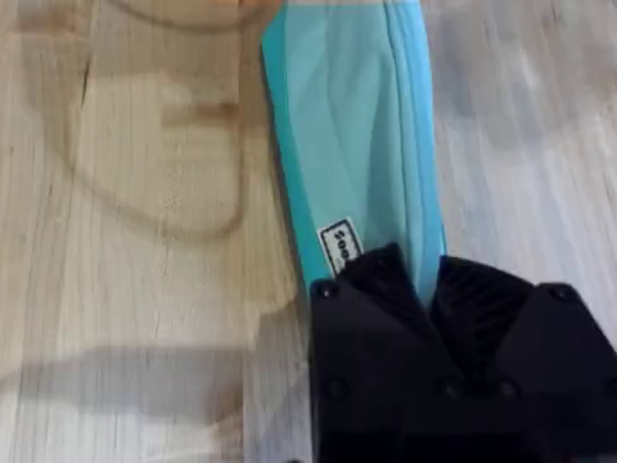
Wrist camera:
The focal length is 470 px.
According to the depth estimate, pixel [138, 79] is 285 millimeters from the camera.
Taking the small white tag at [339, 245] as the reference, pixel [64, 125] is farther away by 43 millimeters.
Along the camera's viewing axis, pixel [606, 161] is 337 millimeters out.
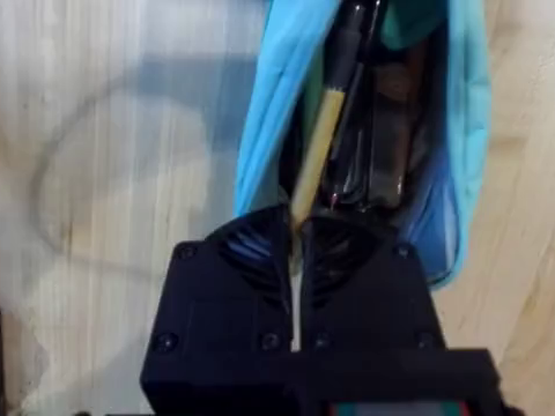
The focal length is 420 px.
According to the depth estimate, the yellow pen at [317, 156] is 175 millimeters from the camera.
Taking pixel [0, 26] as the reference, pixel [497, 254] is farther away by 57 millimeters.
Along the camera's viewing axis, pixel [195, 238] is 292 millimeters out.
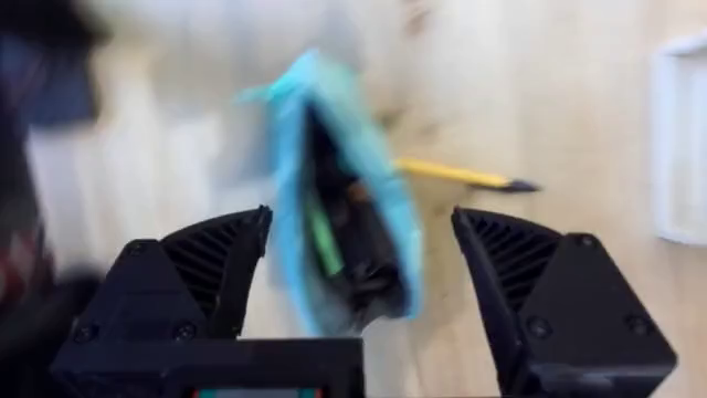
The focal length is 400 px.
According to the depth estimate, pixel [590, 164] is 383 millimeters from the camera.
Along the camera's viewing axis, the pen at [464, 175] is 379 millimeters out.
